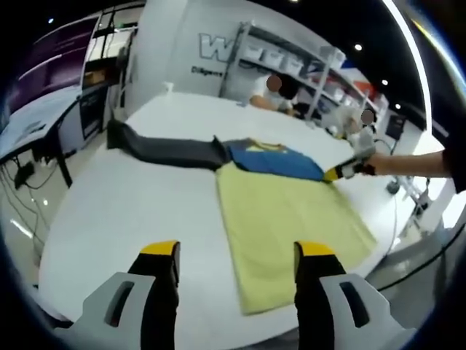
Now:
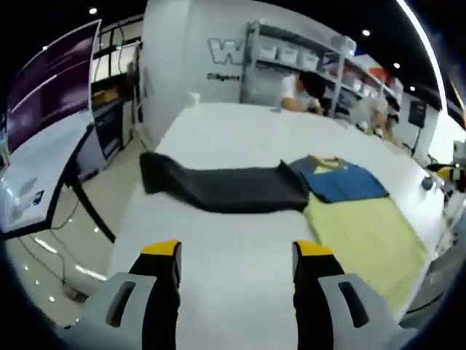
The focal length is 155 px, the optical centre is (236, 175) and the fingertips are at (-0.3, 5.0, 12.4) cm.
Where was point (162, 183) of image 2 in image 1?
[118, 143]
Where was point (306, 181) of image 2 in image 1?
[231, 152]
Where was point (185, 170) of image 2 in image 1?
[136, 136]
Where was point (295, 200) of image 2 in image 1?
[212, 162]
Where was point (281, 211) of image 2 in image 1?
[198, 168]
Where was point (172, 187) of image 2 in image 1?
[124, 145]
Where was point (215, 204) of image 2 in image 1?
[149, 157]
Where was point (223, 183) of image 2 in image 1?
[161, 146]
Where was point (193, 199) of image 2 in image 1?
[136, 153]
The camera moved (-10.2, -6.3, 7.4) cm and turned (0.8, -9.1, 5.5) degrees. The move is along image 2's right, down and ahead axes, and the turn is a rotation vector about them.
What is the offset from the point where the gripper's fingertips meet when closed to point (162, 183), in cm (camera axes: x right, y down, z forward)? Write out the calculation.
Match in image 1: (118, 143)
Lens distortion: too large to triangulate
Depth by eye ≈ 25.2 cm
Right of the camera ≈ -13.0 cm
Down from the camera ≈ 1.6 cm
Offset = (right, down, depth) − fingertips = (-13.0, 1.6, 25.2) − (-0.3, 5.0, 12.4) = (-12.7, -3.4, 12.8) cm
Between the fingers? no
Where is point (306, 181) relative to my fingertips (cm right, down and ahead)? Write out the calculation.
Match in image 1: (231, 152)
Lens distortion: too large to triangulate
Depth by eye ≈ 30.2 cm
Right of the camera ≈ 14.8 cm
Down from the camera ≈ 1.3 cm
Offset = (right, down, depth) − fingertips = (14.8, 1.3, 30.2) − (-0.3, 5.0, 12.4) = (15.1, -3.7, 17.8) cm
Between the fingers? no
